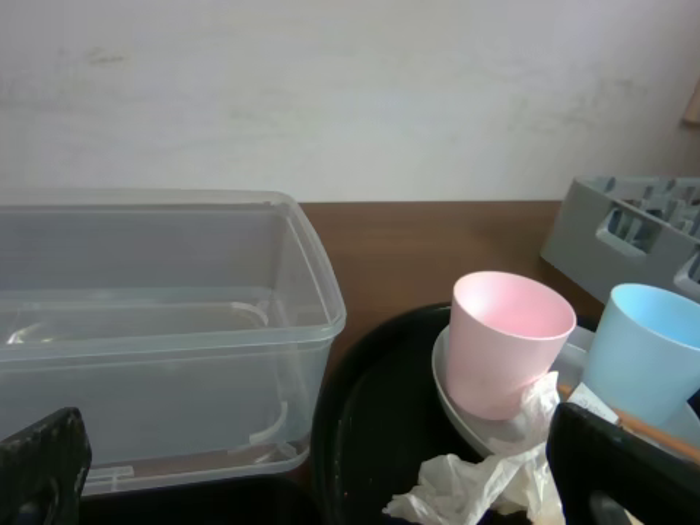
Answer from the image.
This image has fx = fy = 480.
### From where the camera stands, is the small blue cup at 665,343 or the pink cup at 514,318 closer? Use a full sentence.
Comparing how far the small blue cup at 665,343 and the pink cup at 514,318 are from the camera, the nearer is the small blue cup.

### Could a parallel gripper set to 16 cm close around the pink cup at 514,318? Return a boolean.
True

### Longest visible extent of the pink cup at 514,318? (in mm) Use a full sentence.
In real life, the pink cup at 514,318 is about 101 mm long.

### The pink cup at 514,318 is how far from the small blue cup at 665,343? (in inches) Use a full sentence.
In the real scene, the small blue cup at 665,343 and the pink cup at 514,318 are separated by 3.6 in, point to point.

